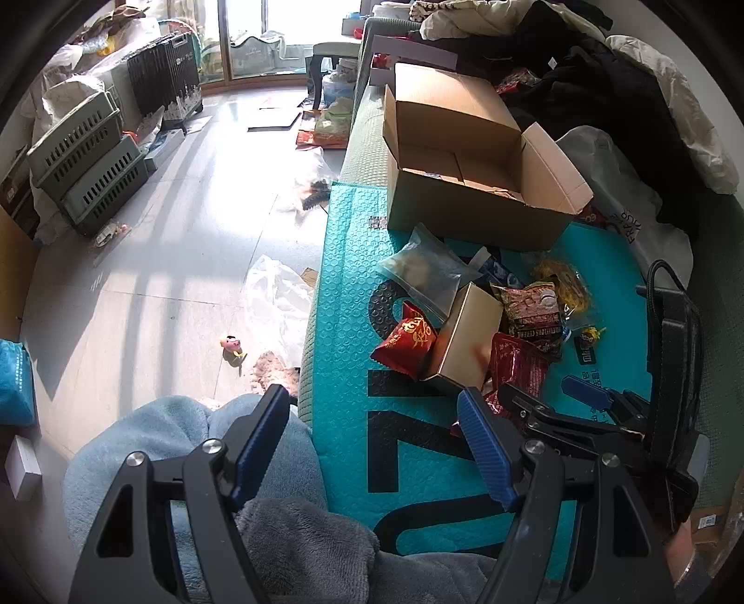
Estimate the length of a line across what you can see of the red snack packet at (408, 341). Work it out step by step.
Physical size: about 5.6 cm
Endpoints: (392, 369), (425, 315)
Size in the image = sqrt((425 - 392)^2 + (369 - 315)^2) = 63 px
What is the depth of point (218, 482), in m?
0.060
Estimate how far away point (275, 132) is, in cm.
112.5
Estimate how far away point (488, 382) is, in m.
0.230
